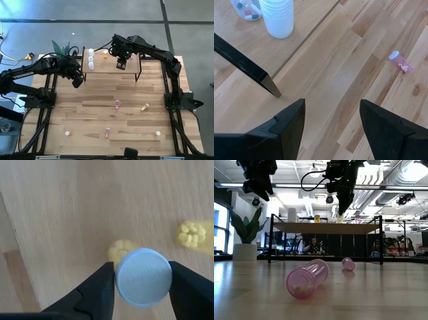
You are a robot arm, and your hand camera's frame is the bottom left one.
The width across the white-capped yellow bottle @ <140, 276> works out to 3 cm.
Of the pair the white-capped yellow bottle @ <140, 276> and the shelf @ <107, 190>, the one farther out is the shelf.
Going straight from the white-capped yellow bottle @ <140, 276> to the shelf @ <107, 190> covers 8 cm.
